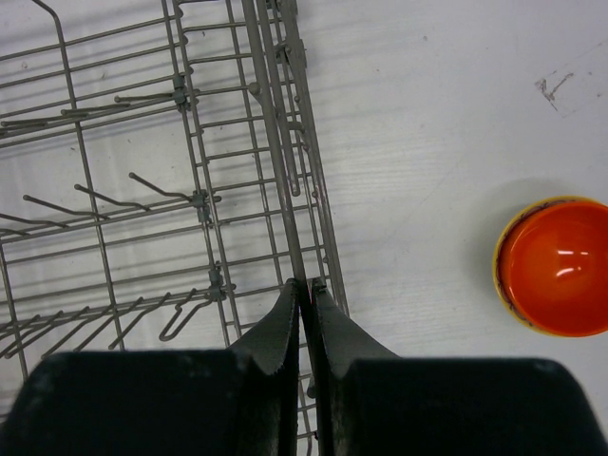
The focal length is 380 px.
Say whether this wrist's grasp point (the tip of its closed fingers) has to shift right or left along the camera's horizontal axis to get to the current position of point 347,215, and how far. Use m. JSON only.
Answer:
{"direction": "right", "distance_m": 0.037}

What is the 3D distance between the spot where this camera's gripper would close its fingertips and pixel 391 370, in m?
0.117

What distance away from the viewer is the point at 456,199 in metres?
0.364

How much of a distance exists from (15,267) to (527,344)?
1.750ft

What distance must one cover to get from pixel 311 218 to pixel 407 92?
0.502 ft

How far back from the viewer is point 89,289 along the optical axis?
15.07 inches

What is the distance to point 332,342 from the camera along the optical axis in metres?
0.085

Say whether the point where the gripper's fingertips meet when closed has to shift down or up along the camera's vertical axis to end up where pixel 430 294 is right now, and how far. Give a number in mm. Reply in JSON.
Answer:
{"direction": "down", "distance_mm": 43}

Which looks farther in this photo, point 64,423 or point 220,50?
point 220,50

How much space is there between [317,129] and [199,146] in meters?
0.115

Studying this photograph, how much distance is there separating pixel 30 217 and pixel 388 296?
0.383 m

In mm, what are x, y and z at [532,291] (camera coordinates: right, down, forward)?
(197, 51, 330)

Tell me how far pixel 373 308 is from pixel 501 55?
0.896 feet

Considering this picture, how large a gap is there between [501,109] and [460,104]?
3.9 centimetres

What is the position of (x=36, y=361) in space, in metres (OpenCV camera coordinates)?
(-0.293, 0.136, 0.392)

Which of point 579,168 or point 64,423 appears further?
point 579,168

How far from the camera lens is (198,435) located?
29mm

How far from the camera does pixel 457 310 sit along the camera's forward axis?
370 millimetres

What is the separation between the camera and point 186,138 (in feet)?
1.215

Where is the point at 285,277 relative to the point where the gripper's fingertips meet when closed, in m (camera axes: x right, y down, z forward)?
(-0.025, 0.026, 0.227)

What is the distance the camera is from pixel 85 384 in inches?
1.25

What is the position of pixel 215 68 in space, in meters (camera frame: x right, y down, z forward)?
(-0.097, -0.166, 0.373)

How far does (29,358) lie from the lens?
392 millimetres

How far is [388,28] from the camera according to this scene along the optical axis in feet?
1.172

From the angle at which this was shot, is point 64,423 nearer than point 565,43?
Yes
